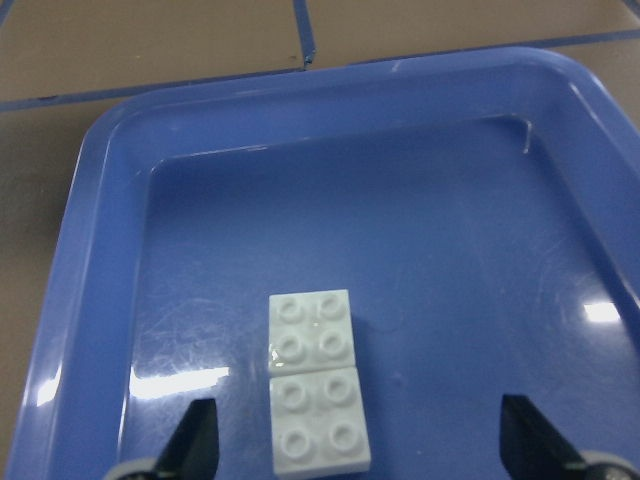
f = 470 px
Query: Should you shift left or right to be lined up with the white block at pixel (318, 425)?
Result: Left.
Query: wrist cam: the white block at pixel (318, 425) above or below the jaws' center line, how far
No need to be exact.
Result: Down 6mm.
